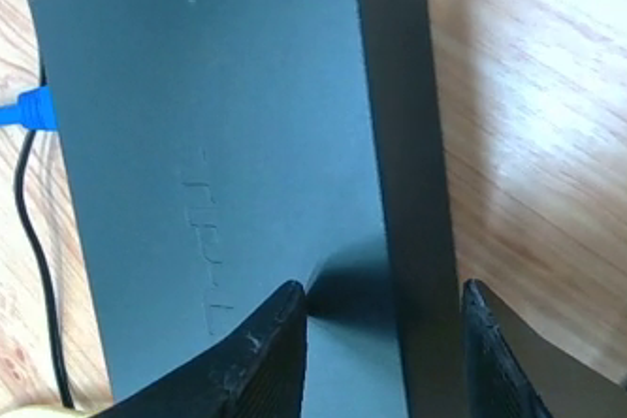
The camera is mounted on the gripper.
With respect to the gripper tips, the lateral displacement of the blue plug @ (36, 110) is 0.101 meters to the left.
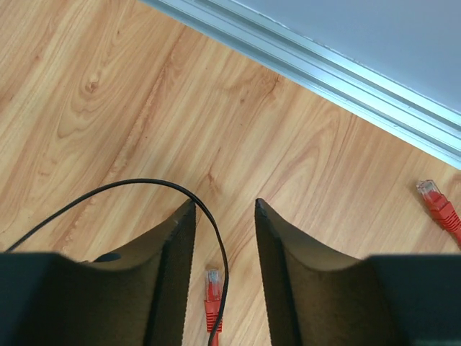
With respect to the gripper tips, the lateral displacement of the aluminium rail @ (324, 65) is 0.082 meters to the right.
